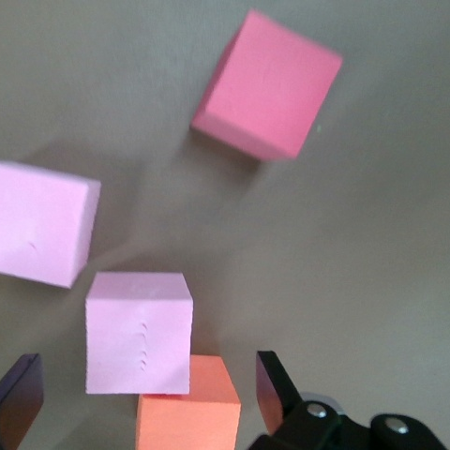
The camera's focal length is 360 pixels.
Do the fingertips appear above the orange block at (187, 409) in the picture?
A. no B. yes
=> B
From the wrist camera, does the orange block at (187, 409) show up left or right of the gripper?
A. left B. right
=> B
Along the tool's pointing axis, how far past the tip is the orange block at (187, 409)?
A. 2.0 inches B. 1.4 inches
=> A
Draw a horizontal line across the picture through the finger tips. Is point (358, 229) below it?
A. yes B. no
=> B
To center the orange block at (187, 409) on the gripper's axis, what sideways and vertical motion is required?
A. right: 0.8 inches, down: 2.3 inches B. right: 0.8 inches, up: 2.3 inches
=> A
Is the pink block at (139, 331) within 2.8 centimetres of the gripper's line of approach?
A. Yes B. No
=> A
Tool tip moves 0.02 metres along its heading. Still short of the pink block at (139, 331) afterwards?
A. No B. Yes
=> B
